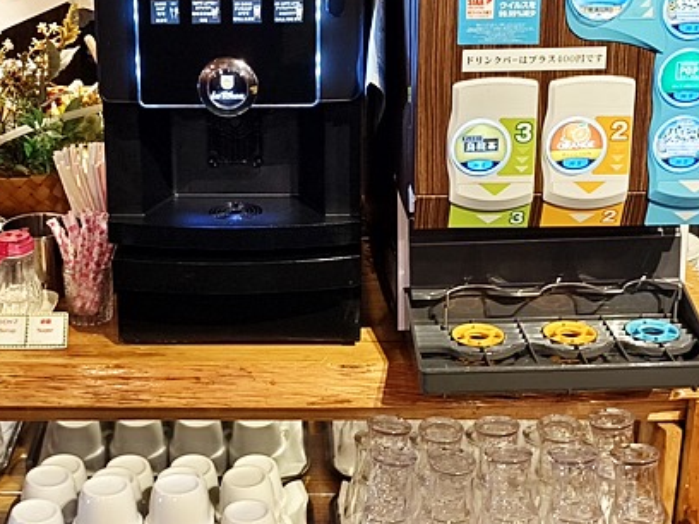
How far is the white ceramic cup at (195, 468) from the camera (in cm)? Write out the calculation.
Endpoints: (163, 470), (219, 486)
True size ≈ 7.9 cm
Size in pixels = √((219 − 163)² + (486 − 470)²) = 58 px
Focal length ≈ 1160 px
Depth = focal length × true size / size in pixels = 1160 × 7.9 / 58 = 158.0 cm
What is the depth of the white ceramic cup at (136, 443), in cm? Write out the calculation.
Endpoints: (109, 445), (168, 446)
True size ≈ 8.6 cm
Size in pixels = √((168 − 109)² + (446 − 445)²) = 59 px
Depth = focal length × true size / size in pixels = 1160 × 8.6 / 59 = 169.1 cm
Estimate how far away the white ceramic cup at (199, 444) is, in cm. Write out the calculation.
Endpoints: (169, 445), (227, 445)
True size ≈ 8.4 cm
Size in pixels = 227 − 169 = 58 px
Depth = focal length × true size / size in pixels = 1160 × 8.4 / 58 = 168.0 cm
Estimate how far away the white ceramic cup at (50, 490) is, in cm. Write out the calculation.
Endpoints: (65, 469), (66, 523)
True size ≈ 7.3 cm
Size in pixels = √((66 − 65)² + (523 − 469)²) = 54 px
Depth = focal length × true size / size in pixels = 1160 × 7.3 / 54 = 156.8 cm
